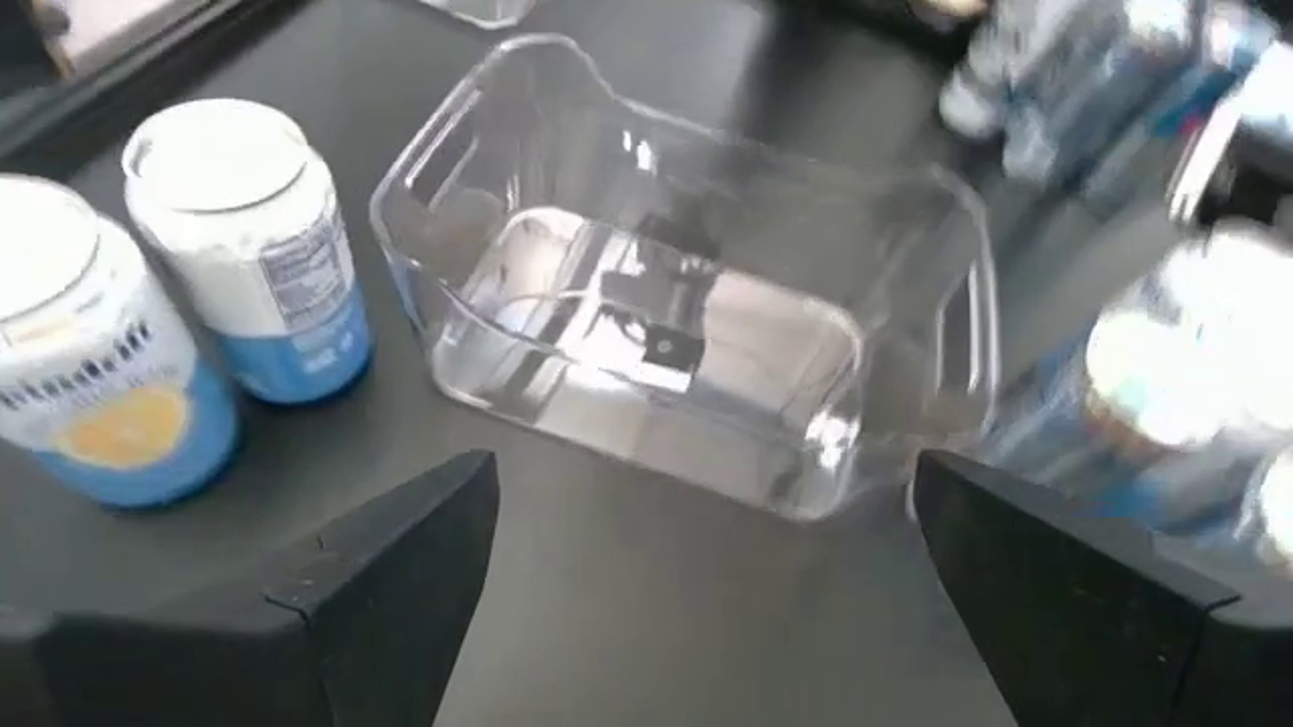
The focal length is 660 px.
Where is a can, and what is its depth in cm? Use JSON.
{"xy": [231, 194], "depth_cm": 21.4}
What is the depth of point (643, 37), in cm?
54.1
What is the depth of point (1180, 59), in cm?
45.4
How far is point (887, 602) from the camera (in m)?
0.311
